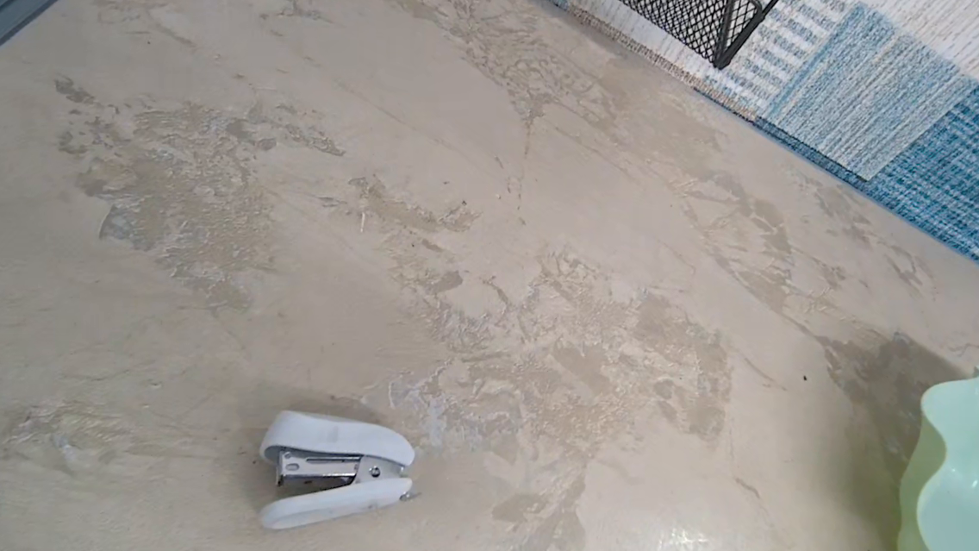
1. Based on the image, is the white stapler less than 8cm across? Reply YES or NO.
YES.
2. Keeping the camera still, which direction would the white stapler have to move to be centred left-to-right in the image? Answer left or right.
Right.
